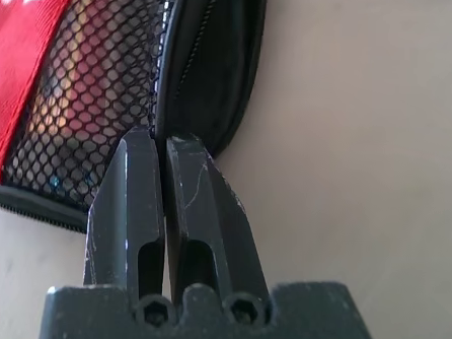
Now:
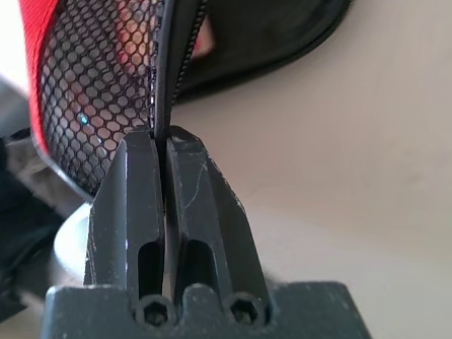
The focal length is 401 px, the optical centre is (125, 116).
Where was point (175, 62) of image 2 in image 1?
moved
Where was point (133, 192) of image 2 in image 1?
on the gripper
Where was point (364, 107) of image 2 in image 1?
out of view
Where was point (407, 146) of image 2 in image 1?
out of view
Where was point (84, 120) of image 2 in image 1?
moved
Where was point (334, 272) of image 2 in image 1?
out of view
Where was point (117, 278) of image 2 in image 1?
on the gripper
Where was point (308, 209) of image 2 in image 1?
out of view
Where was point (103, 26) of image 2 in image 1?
moved
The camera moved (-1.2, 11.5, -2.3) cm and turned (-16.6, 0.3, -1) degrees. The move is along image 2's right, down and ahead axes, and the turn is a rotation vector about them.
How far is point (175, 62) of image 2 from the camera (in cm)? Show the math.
Same point in image 1: it moved, so can't triangulate
Depth ≈ 11.6 cm
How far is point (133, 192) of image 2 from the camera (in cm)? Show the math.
Same point in image 1: it moves with the camera, so can't triangulate
Depth ≈ 9.2 cm
